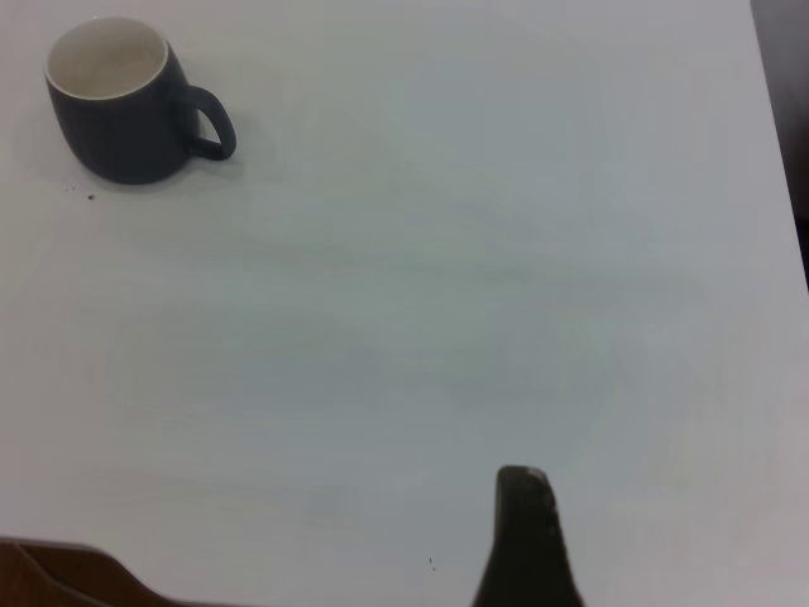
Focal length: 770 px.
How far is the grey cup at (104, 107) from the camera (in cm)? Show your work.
Physical size ≈ 9.1 cm
Edges: (58, 123), (186, 80)
Size in pixels = sqrt((186 - 58)^2 + (123 - 80)^2) = 135 px
Distance from the camera = focal length * physical size / size in pixels = 770 * 9.1 / 135 = 51.9 cm
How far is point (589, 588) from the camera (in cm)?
44.5
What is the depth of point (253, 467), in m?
0.475
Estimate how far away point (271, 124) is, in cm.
60.8
